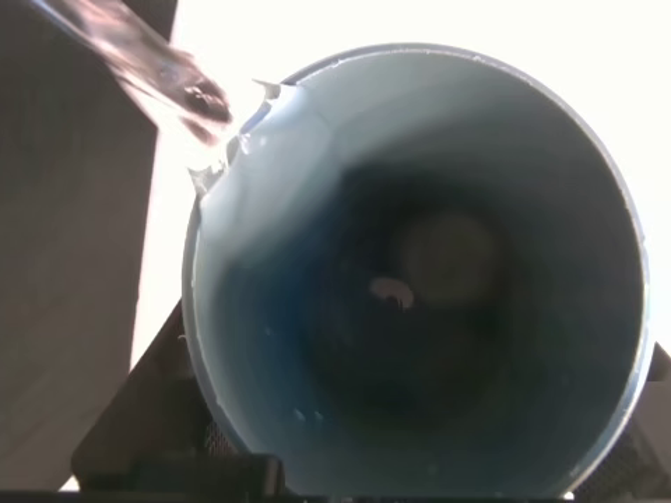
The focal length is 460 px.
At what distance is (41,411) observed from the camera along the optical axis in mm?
434

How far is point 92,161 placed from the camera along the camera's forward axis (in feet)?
1.000

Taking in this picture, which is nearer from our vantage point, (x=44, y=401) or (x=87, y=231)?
(x=87, y=231)

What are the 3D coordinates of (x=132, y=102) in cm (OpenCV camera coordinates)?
(-13.4, -9.8, 30.7)

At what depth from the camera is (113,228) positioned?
1.223 ft

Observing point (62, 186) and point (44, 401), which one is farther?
point (44, 401)

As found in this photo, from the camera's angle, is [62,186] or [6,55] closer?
[6,55]

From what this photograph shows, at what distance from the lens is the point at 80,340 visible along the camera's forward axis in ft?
1.398

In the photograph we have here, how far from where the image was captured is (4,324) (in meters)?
0.317

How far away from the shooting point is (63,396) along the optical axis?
457 mm

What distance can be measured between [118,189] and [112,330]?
19.3 cm

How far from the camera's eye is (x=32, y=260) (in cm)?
30.7

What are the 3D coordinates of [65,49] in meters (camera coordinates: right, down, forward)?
(-0.138, -0.103, 0.239)

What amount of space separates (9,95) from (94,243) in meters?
0.156

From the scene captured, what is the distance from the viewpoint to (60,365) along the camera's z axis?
41.8 centimetres

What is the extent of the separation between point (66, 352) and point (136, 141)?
0.211 meters

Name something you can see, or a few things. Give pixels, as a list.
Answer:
- teal-green cup (420, 266)
